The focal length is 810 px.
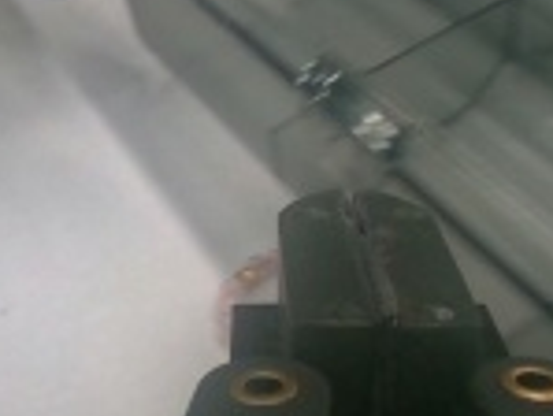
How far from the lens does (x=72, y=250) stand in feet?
0.557

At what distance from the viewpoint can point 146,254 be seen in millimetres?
167

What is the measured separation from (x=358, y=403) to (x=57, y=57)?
6.36 inches

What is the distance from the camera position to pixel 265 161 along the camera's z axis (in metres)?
0.171

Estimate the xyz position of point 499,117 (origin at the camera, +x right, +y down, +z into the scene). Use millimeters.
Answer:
(49, -20, 178)

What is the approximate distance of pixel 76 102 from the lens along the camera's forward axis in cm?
20.1

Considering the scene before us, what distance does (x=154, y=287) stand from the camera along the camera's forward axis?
0.161 meters

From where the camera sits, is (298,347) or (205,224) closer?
(298,347)

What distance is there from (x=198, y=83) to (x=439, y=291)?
10.4 cm

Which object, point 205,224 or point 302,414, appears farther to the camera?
point 205,224

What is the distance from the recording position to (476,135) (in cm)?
17.5

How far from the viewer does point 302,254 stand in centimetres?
9.1

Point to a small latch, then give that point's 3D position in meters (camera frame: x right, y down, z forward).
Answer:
[350,102], at (0.010, -0.014, 0.109)

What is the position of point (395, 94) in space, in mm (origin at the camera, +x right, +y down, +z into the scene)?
(24, -23, 164)

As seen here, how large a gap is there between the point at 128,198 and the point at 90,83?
0.137 feet

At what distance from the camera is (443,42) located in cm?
16.2

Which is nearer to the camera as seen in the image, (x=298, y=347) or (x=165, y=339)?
(x=298, y=347)

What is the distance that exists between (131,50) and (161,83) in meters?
0.017
